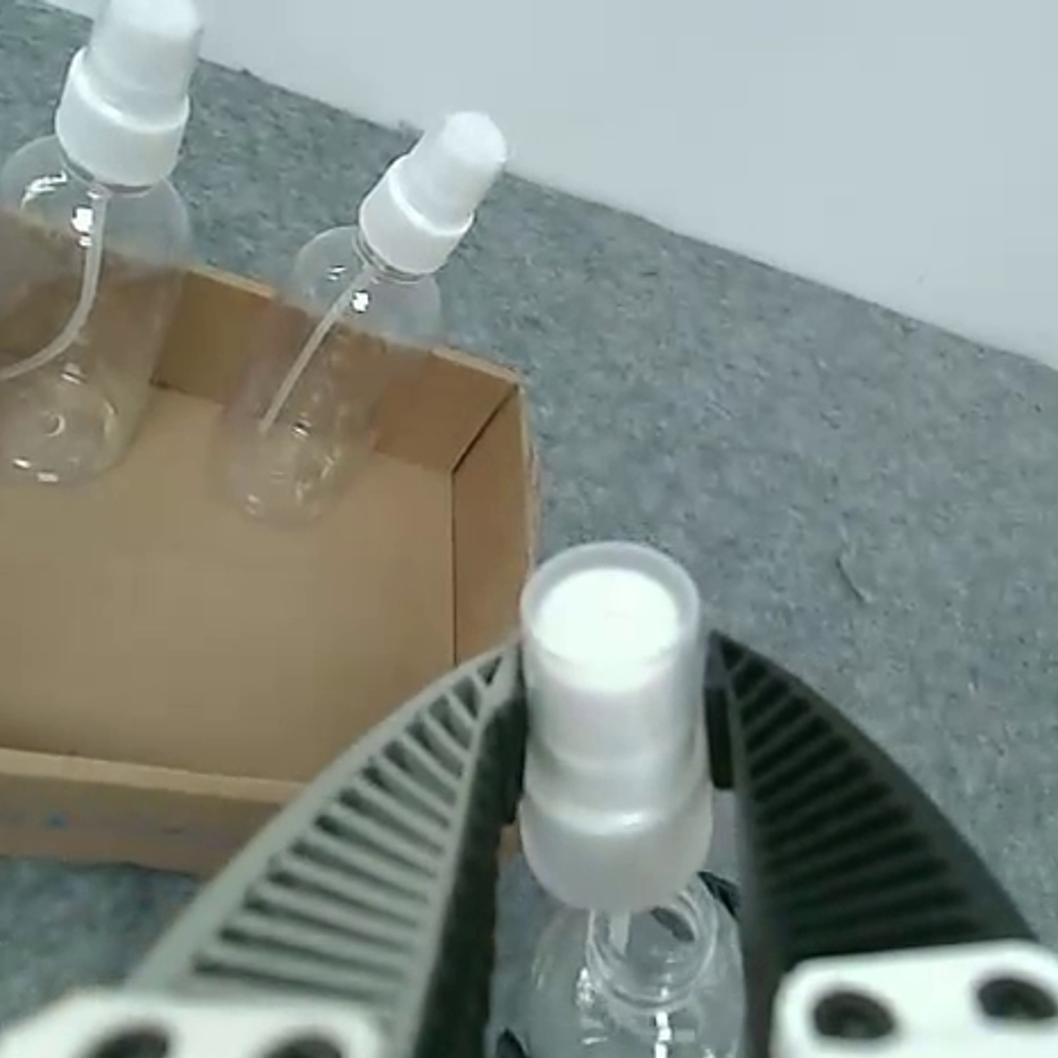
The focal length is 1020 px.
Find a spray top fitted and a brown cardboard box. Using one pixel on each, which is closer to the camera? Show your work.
Spray top fitted: pixel (416, 214), depth ≈ 24.0 cm
Brown cardboard box: pixel (164, 657), depth ≈ 28.0 cm
Comparison: 24.0 < 28.0
Closer: spray top fitted
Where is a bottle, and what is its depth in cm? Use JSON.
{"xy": [82, 255], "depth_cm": 24.0}
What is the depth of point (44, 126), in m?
0.35
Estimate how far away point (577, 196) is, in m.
0.52
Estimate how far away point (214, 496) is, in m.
0.31
